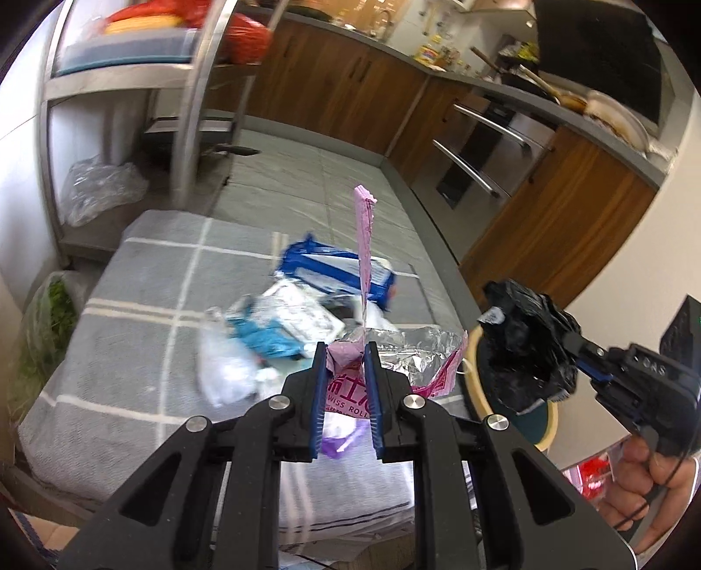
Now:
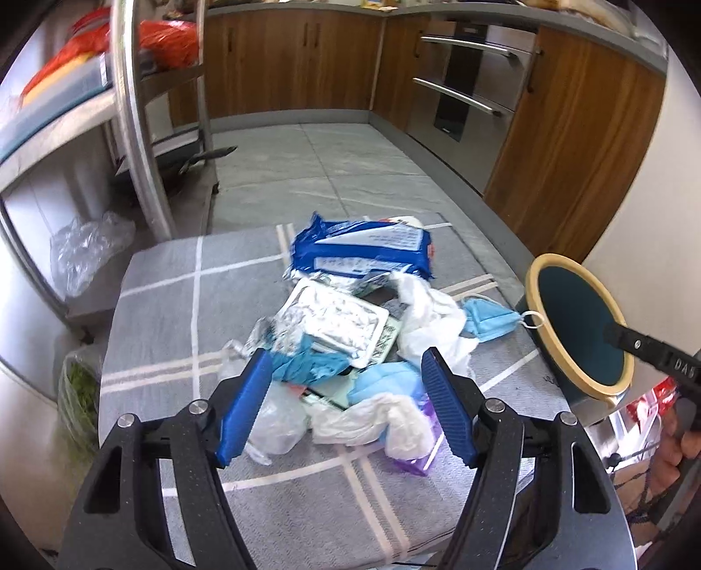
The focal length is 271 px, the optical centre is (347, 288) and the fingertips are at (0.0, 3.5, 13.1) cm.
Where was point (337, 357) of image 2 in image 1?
[294, 343]
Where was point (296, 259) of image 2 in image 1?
[283, 263]
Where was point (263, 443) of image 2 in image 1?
[218, 389]
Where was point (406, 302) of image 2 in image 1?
[360, 321]
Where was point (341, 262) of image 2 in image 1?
[317, 277]
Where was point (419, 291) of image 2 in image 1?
[372, 314]
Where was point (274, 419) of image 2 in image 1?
[232, 373]
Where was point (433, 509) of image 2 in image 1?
[340, 493]
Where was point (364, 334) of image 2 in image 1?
[319, 335]
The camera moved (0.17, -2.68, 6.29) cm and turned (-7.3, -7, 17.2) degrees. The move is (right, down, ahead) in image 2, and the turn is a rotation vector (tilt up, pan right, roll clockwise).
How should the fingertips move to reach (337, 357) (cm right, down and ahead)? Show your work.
In image 1: (294, 343)
Lens distortion: small
With the camera's turn undone = (294, 343) rotated by (7.3, 7, -17.2) degrees = (341, 316)
Parallax in y = 316 − 357 = -41 px
Pixels from centre = 316 − 288 = 28 px
Depth = (focal length × move down − pixels from centre × move ahead) / parallax = (271 × (-2.68) − 28 × 6.29) / (-41) = (-726.28 − 176.12) / (-41) = -902.4 / (-41) = 22.0 cm
Right of the camera ≈ -0.8 cm
Down from the camera ≈ 5.8 cm
From the fingertips = (right, down, depth) − fingertips = (-0.8, 5.8, 22.0) − (0.0, 3.5, 13.1) = (-0.8, 2.3, 8.9) cm
Would the fingertips close on that exact spot? no
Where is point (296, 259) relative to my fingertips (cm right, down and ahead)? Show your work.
In image 1: (283, 263)
Lens distortion: small
With the camera's turn undone = (283, 263) rotated by (7.3, 7, -17.2) degrees = (306, 244)
Parallax in y = 244 − 259 = -15 px
Pixels from centre = 244 − 288 = -44 px
Depth = (focal length × move down − pixels from centre × move ahead) / parallax = (271 × (-2.68) − (-44) × 6.29) / (-15) = (-726.28 − (-276.76)) / (-15) = -449.52 / (-15) = 30.0 cm
Right of the camera = (x − centre x) × depth / focal length = (296 − 347) × 30.0 / 271 = -5.6 cm
Down from the camera = (y − centre y) × depth / focal length = (259 − 288) × 30.0 / 271 = -3.2 cm
From the fingertips = (right, down, depth) − fingertips = (-5.6, -3.2, 30.0) − (0.0, 3.5, 13.1) = (-5.6, -6.7, 16.9) cm
Would the fingertips close on that exact spot? no
